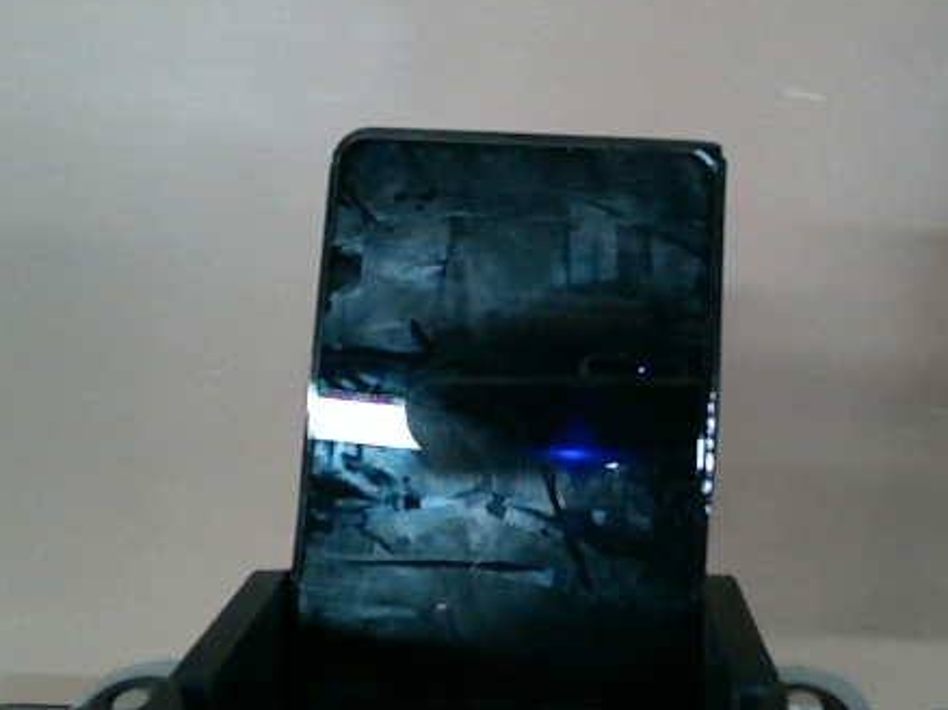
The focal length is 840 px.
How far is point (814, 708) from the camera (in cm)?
10.8
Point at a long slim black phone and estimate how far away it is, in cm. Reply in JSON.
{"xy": [509, 475], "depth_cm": 13.7}
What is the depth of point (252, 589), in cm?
14.3
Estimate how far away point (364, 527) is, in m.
0.137
